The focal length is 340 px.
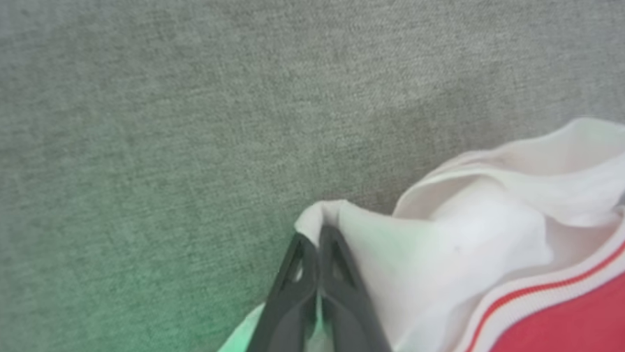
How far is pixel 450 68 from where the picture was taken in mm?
113

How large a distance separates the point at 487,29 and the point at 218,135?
97mm

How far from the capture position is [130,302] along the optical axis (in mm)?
100

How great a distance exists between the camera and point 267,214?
0.105m

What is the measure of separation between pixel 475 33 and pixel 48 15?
5.13 inches

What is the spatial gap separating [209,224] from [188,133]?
0.089 feet

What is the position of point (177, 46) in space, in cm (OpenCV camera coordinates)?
(-3.9, -3.7, 9.9)

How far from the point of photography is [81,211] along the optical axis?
9.7 cm

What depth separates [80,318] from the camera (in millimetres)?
99

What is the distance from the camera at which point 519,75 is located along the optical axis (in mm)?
118

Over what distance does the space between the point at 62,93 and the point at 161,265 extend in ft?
0.181

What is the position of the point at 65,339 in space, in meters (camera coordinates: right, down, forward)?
(-0.071, 0.047, 0.098)

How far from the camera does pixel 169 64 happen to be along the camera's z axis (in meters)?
0.099

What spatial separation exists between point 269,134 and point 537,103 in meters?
0.096

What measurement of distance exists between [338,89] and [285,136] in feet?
0.073

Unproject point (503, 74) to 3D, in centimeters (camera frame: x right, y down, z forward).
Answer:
(6.7, -3.6, 11.7)

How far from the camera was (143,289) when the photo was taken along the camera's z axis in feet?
0.331

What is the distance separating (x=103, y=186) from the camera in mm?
98
